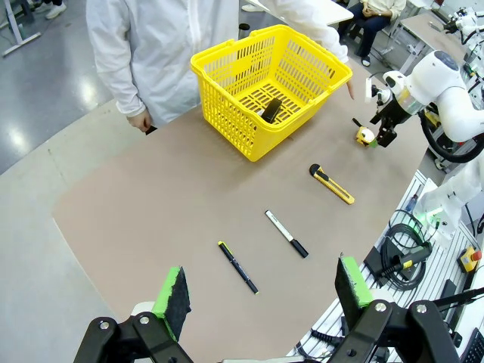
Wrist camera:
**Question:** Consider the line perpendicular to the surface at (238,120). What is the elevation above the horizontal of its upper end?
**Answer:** 8°

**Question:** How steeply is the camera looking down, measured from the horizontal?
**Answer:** 60°

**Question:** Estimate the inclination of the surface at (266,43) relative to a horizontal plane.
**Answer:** 84°

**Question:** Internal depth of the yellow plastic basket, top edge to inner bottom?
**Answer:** 0.183 m

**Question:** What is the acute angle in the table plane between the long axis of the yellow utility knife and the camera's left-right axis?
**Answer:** 43°

